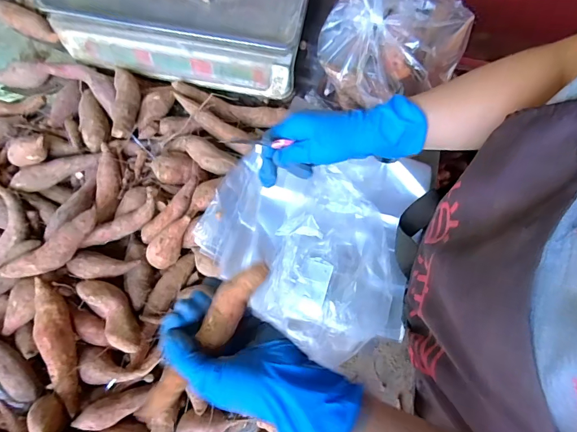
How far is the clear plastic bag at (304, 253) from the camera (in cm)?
48.9
